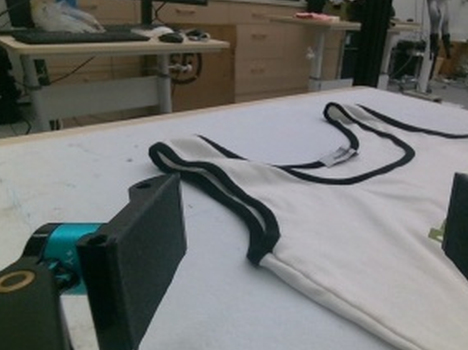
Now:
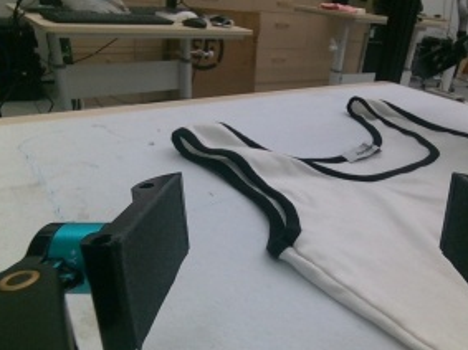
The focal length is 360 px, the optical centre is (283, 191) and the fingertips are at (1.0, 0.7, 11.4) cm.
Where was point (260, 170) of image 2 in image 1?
[239, 179]
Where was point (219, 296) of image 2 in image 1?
[200, 306]
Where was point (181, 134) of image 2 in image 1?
[158, 149]
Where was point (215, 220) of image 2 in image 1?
[195, 231]
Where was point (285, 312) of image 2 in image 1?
[266, 318]
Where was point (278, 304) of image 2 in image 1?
[259, 310]
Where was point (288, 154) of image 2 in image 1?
[266, 162]
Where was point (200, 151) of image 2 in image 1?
[179, 164]
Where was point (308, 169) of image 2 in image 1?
[286, 175]
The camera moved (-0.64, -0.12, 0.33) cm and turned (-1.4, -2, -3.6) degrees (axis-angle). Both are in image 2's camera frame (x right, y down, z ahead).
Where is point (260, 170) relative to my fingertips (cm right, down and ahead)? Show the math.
Same point in image 1: (239, 179)
Lens distortion: small
Without the rotation = (239, 179) rotated by (1.4, 2, 3.6) degrees = (253, 168)
Shift in x = 253 - 260 = -7 px, too small to triangulate
Estimated depth ≈ 29.0 cm
Right of the camera = (x - centre x) × depth / focal length = (260 - 283) × 29.0 / 360 = -1.9 cm
Down from the camera = (y - centre y) × depth / focal length = (170 - 191) × 29.0 / 360 = -1.7 cm
Offset = (right, down, depth) - fingertips = (-1.9, -1.7, 29.0) - (1.0, 0.7, 11.4) = (-2.9, -2.4, 17.6) cm
Between the fingers? no
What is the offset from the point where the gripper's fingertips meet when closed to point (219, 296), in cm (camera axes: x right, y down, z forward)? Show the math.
Same point in image 1: (200, 306)
Lens distortion: small
Without the rotation = (200, 306) rotated by (1.4, 2, 3.6) degrees = (207, 291)
Shift in x = 207 - 219 = -12 px
Pixels from centre = 207 - 283 = -76 px
Depth = (focal length × move right - pixels from centre × move ahead) / shift = (360 × (-0.64) - (-76) × 0.33) / (-12) = (-230.4 - (-25.08)) / (-12) = -205.32 / (-12) = 17.1 cm
Right of the camera = (x - centre x) × depth / focal length = (219 - 283) × 17.1 / 360 = -3.0 cm
Down from the camera = (y - centre y) × depth / focal length = (296 - 191) × 17.1 / 360 = 5.0 cm
Offset = (right, down, depth) - fingertips = (-3.0, 5.0, 17.1) - (1.0, 0.7, 11.4) = (-4.0, 4.3, 5.7) cm
Between the fingers? no
